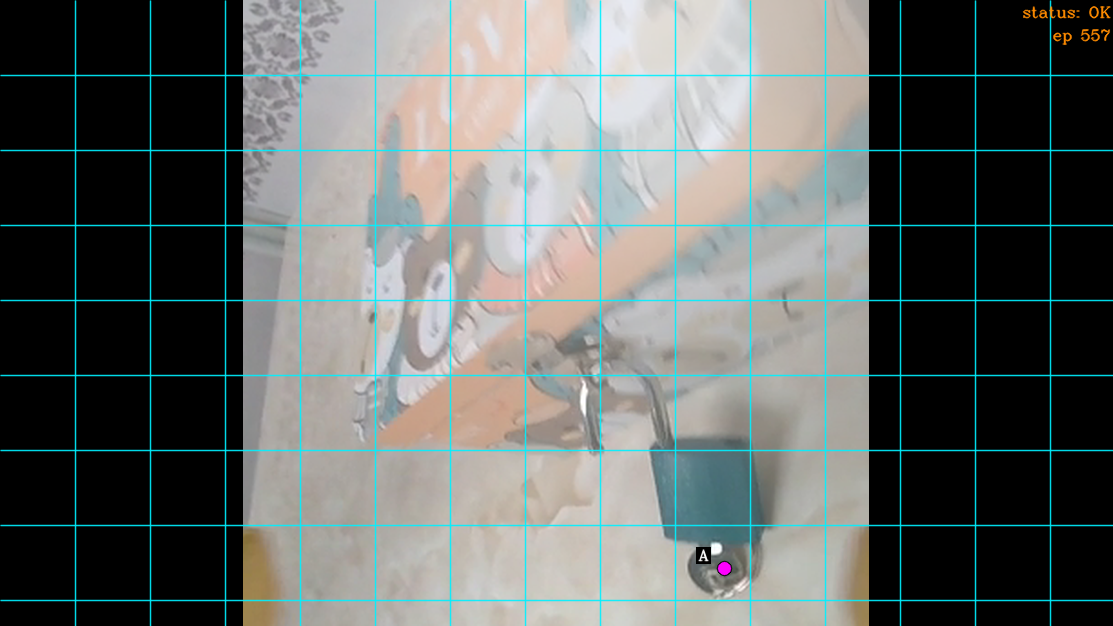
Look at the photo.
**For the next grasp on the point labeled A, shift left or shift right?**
Right

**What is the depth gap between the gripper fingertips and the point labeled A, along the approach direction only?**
0.061 metres

